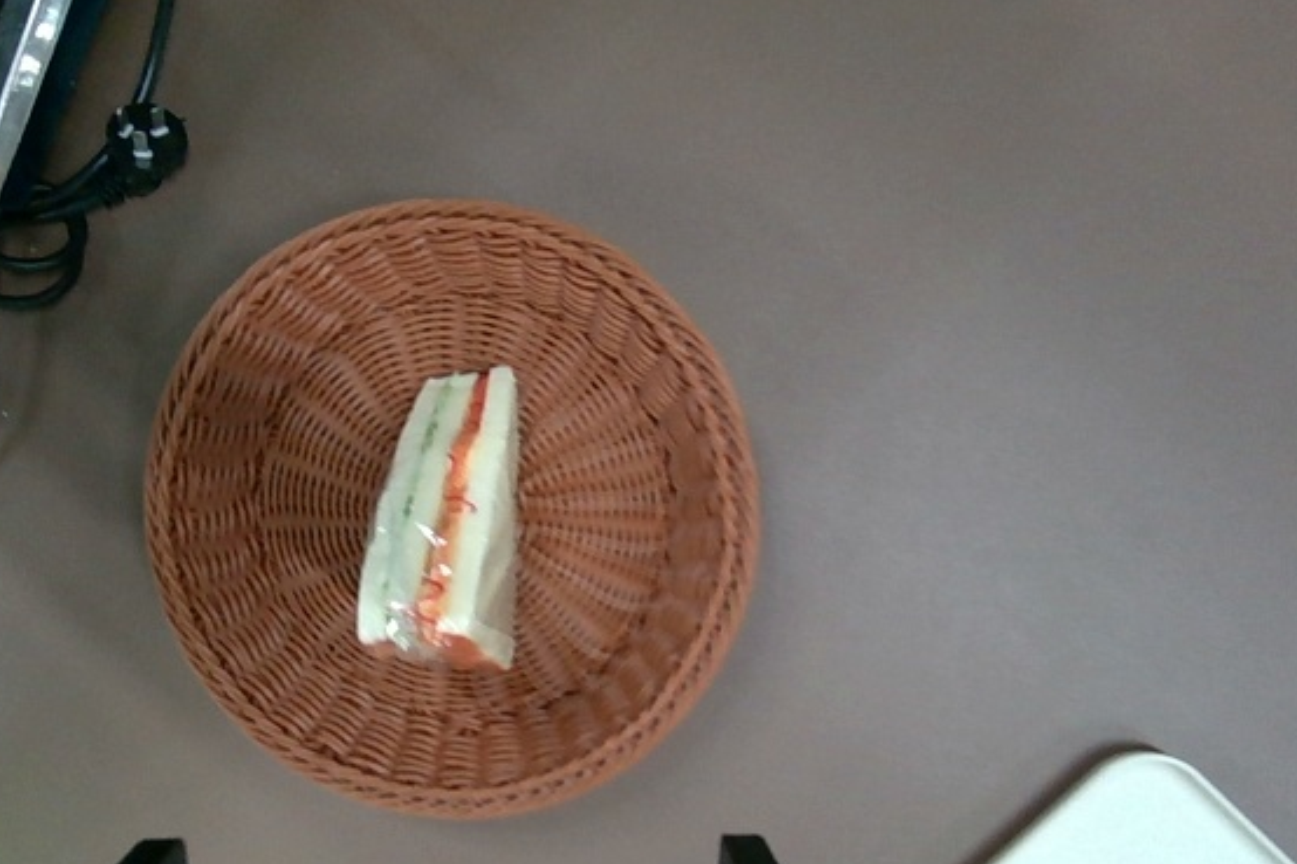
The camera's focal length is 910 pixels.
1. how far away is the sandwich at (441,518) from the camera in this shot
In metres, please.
0.381 m
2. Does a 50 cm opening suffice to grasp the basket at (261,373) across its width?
Yep
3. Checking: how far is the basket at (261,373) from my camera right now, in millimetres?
449 mm
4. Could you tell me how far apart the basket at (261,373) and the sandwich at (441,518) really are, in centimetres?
14.1 cm
